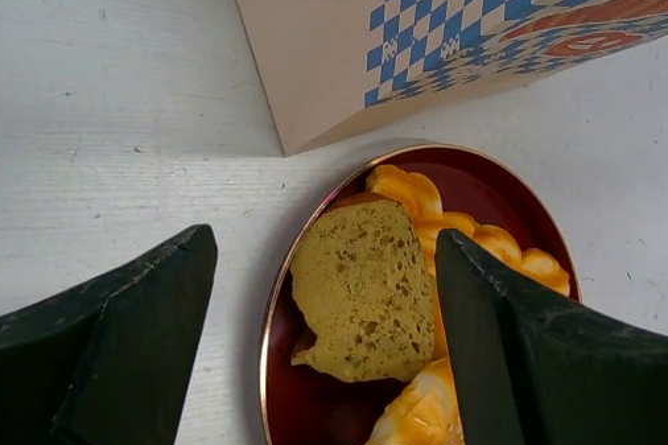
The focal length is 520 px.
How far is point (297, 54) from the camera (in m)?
0.294
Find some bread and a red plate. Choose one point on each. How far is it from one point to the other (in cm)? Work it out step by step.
Bread: at (361, 280), depth ~ 31.6 cm
Red plate: at (320, 419), depth ~ 33.1 cm
Offset in the image plane ~ 9.6 cm
Depth offset = 33.1 - 31.6 = 1.5 cm
Straight-line distance = sqrt(offset in the image plane**2 + depth offset**2) = sqrt(9.6**2 + 1.5**2) = 9.7 cm
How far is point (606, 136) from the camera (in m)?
0.546
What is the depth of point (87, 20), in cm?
29.0
